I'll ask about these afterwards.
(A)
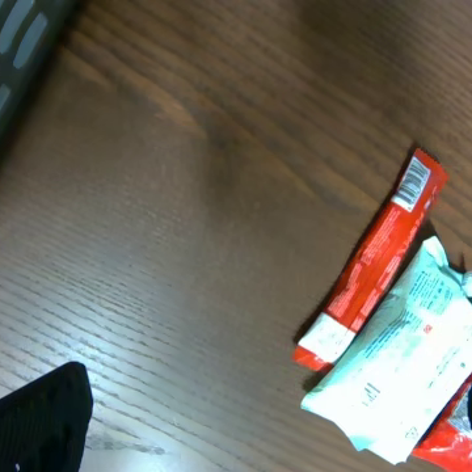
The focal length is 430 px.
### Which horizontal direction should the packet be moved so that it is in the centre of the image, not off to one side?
left

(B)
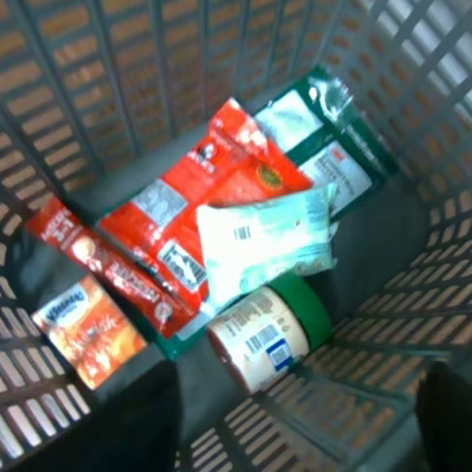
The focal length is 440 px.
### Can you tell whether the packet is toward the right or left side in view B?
left

